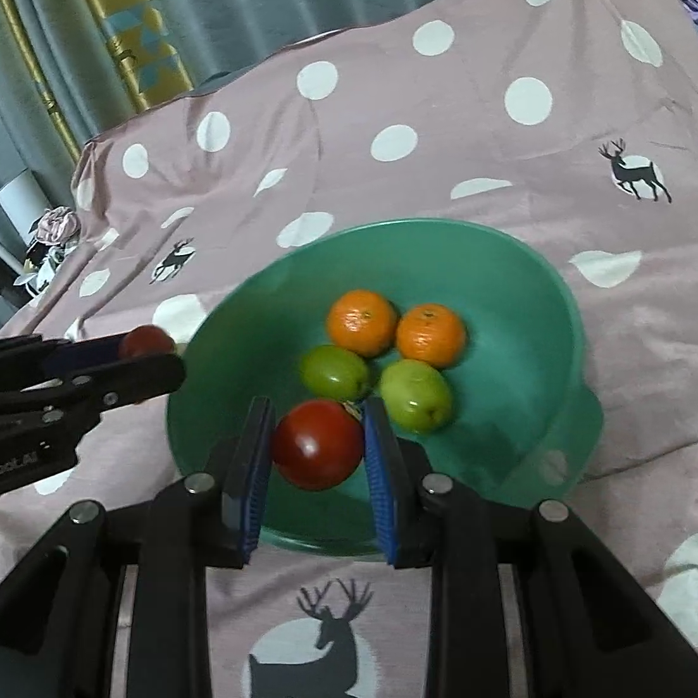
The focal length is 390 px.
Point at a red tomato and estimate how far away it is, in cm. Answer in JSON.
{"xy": [317, 448], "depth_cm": 10.8}
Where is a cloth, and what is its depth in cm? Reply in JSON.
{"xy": [478, 105], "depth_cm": 44.7}
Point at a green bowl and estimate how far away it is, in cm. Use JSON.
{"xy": [521, 436], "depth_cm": 17.9}
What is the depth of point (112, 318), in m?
0.404
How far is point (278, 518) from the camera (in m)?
0.173
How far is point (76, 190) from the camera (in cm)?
70.1
